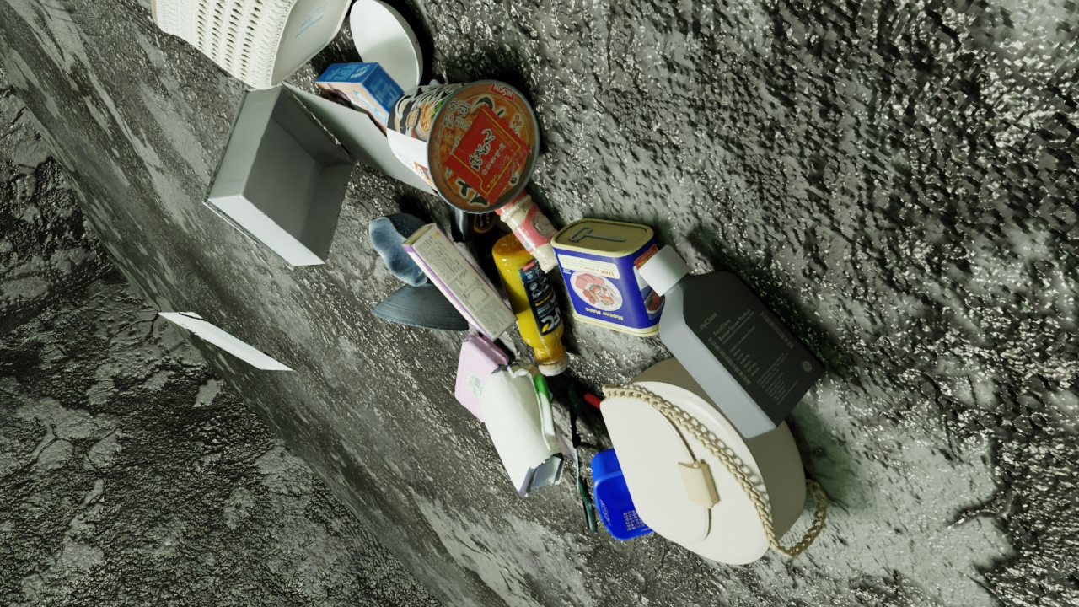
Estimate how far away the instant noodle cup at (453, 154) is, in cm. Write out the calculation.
Edges: (387, 140), (539, 140)
Real size parallel to the image plane: about 14.9 cm
Size in the image = 539 - 387 = 152 px
Focal length: about 770 px
Distance from the camera = focal length * real size / size in the image = 770 * 14.9 / 152 = 75.5 cm
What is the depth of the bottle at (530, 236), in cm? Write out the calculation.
Edges: (507, 203), (556, 266)
Real size parallel to the image plane: about 8.4 cm
Size in the image = sqrt((556 - 507)^2 + (266 - 203)^2) = 80 px
Distance from the camera = focal length * real size / size in the image = 770 * 8.4 / 80 = 80.8 cm
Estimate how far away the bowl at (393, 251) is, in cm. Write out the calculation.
Edges: (407, 213), (408, 284)
Real size parallel to the image plane: about 9.5 cm
Size in the image = sqrt((408 - 407)^2 + (284 - 213)^2) = 71 px
Distance from the camera = focal length * real size / size in the image = 770 * 9.5 / 71 = 103.0 cm
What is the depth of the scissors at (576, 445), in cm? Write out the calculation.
Edges: (568, 385), (591, 532)
Real size parallel to the image plane: about 19.5 cm
Size in the image = sqrt((591 - 568)^2 + (532 - 385)^2) = 149 px
Distance from the camera = focal length * real size / size in the image = 770 * 19.5 / 149 = 100.8 cm
